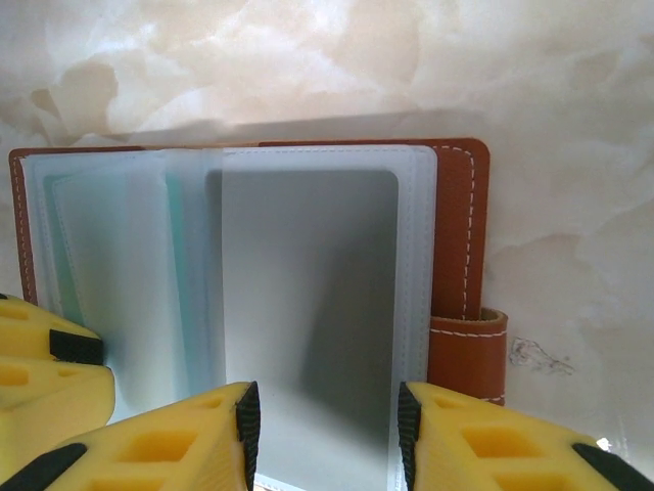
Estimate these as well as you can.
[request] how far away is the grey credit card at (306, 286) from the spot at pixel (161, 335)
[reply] 0.051 meters.
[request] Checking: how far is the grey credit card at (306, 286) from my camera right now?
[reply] 0.099 meters.
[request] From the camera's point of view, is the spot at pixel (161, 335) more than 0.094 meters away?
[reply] Yep.
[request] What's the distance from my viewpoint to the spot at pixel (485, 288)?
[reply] 0.101 meters.
